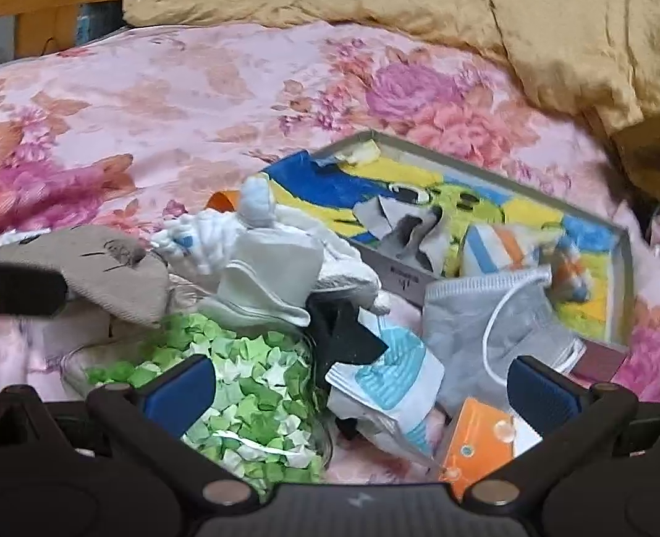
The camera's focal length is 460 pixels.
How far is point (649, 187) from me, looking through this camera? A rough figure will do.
474mm
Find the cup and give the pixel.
no cup in this image
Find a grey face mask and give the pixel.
(492, 320)
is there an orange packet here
yep
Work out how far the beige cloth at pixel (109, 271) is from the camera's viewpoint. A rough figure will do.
199mm
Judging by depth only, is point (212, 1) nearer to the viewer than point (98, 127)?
nope
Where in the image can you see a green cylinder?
not found
